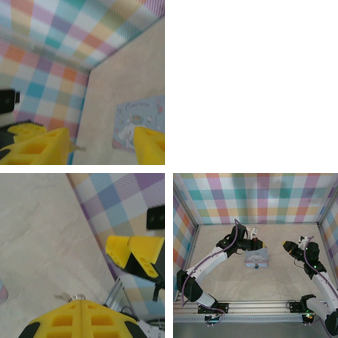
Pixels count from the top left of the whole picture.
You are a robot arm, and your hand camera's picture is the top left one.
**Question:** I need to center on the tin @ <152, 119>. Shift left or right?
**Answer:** right

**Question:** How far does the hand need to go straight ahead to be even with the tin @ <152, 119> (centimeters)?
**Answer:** about 16.3 cm

